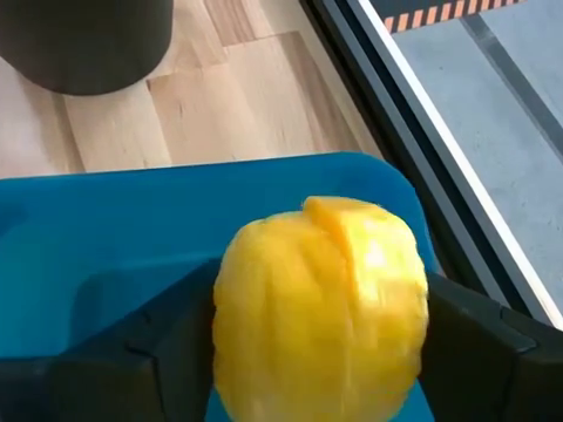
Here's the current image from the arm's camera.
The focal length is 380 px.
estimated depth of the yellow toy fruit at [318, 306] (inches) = 3.0
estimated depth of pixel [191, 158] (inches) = 6.9
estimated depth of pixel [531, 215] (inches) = 45.7
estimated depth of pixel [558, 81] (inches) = 53.9
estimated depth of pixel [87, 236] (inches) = 4.9
